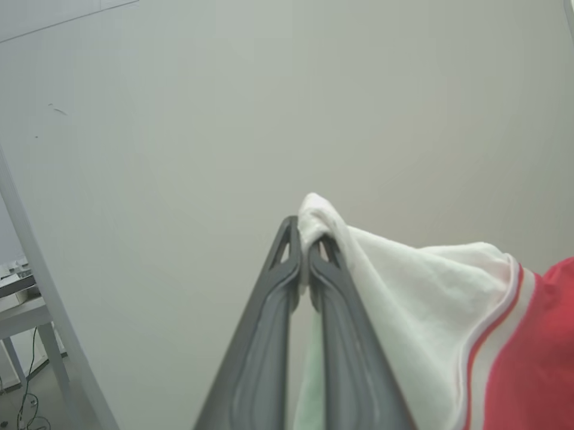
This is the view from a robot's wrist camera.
What's the camera depth reading for the plain pale wall panel at (268, 107)?
Answer: 459 mm
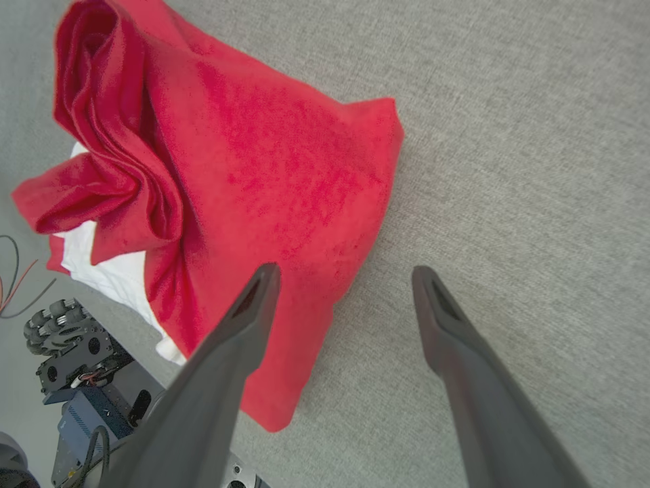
What's the camera depth reading for pixel (324, 375)?
Answer: 165 mm
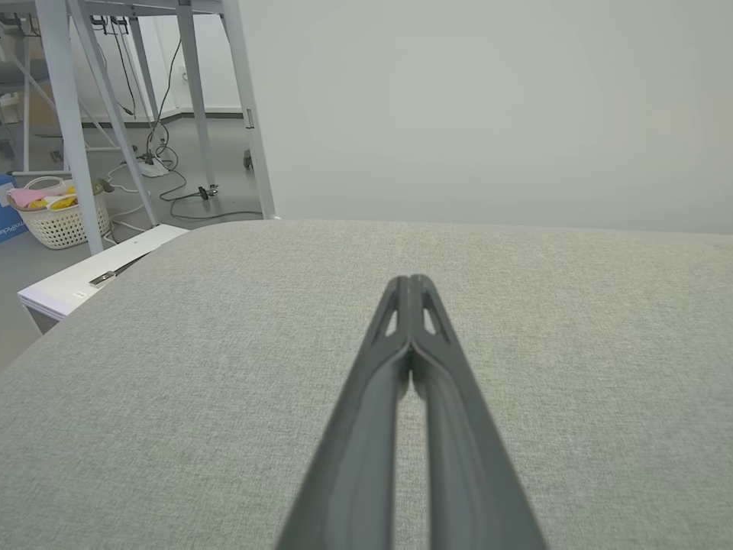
What's the camera depth reading for the white basket at (62, 221)?
Answer: 1233 mm
